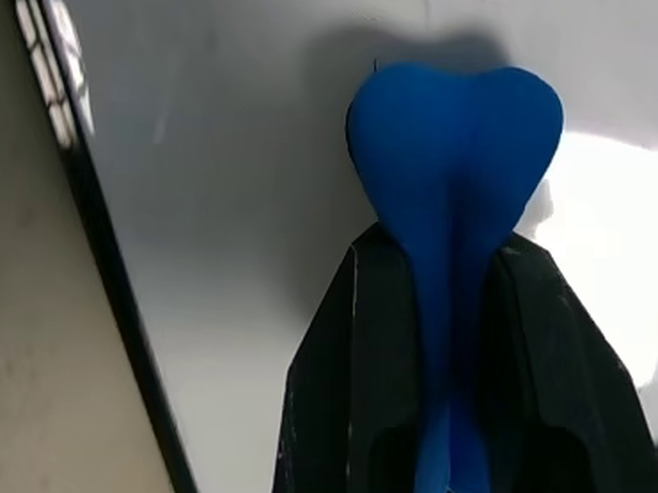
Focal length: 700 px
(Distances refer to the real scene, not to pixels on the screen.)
Estimate the distance that separates pixel (650, 169) and pixel (236, 179). Answer in a sentence. -> That's roughly 0.076 m.
Estimate the distance that separates pixel (470, 144) and pixel (378, 433). Answer in a sentence. -> That's roughly 0.048 m.
Estimate the distance that separates pixel (71, 27) and pixel (623, 417). Answer in a sentence. -> That's roughly 0.100 m.
